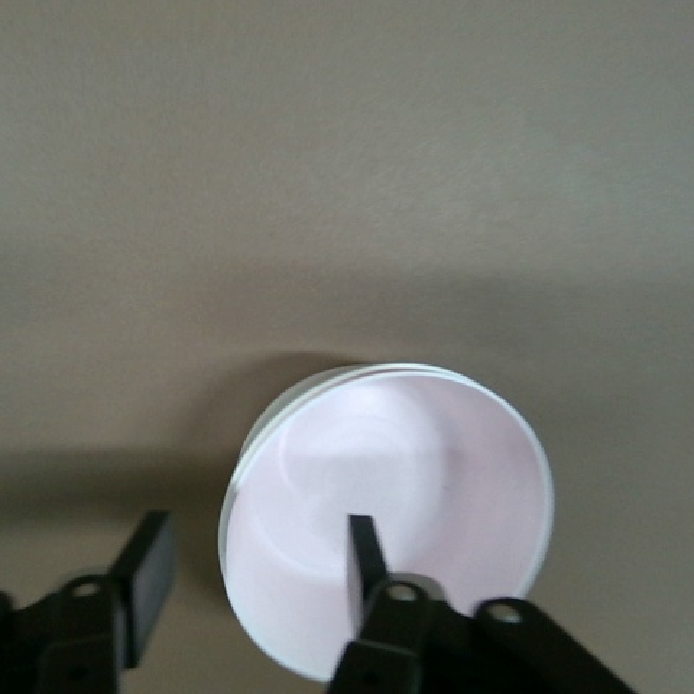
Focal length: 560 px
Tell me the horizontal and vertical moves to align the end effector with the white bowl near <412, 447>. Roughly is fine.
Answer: 2 in to the right / 1 in up
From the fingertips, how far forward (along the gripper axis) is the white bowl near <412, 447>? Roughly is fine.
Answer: 2 in
